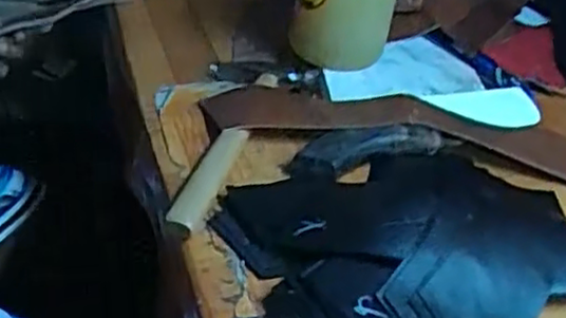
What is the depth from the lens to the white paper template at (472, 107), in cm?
66.4
